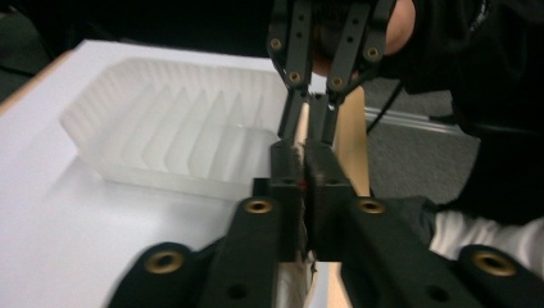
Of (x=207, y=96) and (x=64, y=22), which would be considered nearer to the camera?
(x=207, y=96)

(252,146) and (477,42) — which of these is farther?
(252,146)

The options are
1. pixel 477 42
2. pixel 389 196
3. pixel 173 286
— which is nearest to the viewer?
pixel 173 286

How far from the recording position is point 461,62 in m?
0.274

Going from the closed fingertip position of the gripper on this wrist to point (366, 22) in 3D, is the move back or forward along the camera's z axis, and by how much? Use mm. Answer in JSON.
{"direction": "forward", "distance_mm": 32}

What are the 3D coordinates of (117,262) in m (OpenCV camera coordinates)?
(-0.158, 0.110, 0.282)

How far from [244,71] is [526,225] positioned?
1.236ft

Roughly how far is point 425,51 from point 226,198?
0.809ft

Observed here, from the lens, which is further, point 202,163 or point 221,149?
point 221,149

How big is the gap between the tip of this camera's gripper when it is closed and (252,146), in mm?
265

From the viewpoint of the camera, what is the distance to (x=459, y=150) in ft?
3.874

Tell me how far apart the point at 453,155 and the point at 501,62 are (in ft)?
3.448

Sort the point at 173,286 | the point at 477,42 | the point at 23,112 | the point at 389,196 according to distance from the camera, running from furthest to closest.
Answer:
the point at 389,196 > the point at 23,112 > the point at 477,42 > the point at 173,286

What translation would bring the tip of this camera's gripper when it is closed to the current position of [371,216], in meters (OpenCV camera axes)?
(0.015, 0.008, -0.045)

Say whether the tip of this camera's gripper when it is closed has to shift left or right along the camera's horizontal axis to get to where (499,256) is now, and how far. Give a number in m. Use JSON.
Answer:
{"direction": "right", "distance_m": 0.038}

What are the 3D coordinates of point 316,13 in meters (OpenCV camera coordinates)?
(0.026, -0.081, 0.160)

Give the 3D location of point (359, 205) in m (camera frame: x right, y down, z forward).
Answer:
(0.023, 0.013, 0.072)

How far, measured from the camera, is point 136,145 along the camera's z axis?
0.312 metres

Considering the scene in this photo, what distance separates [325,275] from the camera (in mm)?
279

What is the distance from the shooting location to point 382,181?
1082 mm

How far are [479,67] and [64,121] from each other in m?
0.429

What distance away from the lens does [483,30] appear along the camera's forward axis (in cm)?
25.6

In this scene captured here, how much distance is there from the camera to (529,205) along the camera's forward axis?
1.069 ft

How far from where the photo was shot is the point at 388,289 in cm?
5.0

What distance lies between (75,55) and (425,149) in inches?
48.43

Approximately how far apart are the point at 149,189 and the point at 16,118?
0.259 m

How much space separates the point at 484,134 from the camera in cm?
33.2
